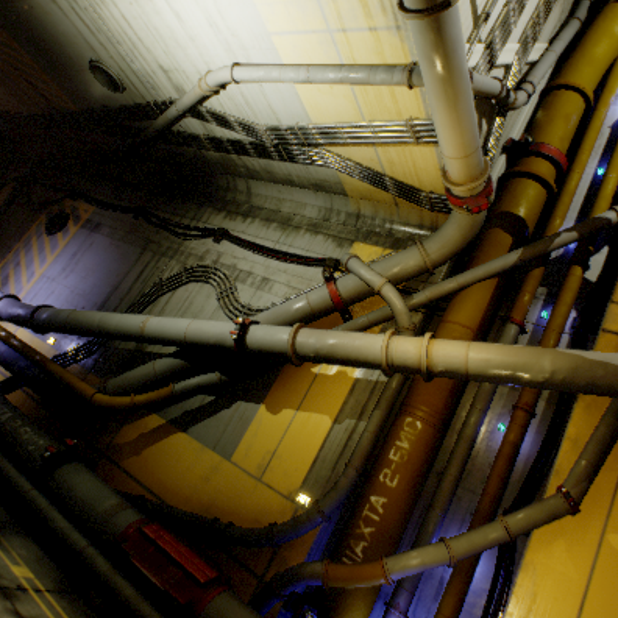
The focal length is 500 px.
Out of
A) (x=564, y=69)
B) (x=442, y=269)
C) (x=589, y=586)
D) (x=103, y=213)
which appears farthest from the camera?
(x=103, y=213)

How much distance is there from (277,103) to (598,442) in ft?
21.9

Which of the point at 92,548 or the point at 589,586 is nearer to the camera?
the point at 589,586

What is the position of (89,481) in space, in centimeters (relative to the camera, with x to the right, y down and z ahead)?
(-331, 257, 772)

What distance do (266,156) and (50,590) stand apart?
24.4 feet

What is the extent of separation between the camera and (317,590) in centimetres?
670

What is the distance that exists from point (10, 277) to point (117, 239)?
359cm

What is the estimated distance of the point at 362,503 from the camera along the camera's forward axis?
6.94m

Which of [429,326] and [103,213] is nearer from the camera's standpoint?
[429,326]

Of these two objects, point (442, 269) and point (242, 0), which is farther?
point (442, 269)

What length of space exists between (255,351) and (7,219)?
11.9 m

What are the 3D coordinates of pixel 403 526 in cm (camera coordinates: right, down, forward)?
(124, 284, 685)

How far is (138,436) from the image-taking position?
30.2 ft

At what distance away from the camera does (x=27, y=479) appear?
7.60m

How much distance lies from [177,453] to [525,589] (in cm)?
550

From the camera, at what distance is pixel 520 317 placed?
25.0 ft

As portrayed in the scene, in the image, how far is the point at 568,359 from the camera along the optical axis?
19.1 feet

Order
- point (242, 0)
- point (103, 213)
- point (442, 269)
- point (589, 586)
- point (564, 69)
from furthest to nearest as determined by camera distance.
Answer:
point (103, 213), point (564, 69), point (442, 269), point (242, 0), point (589, 586)

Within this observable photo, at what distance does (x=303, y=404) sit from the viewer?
8237mm

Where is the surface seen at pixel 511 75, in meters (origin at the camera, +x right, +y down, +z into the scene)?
(3.25, -3.78, 7.81)

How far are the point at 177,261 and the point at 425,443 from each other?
682 cm

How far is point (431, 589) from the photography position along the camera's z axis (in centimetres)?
677

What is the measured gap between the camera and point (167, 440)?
8915 millimetres
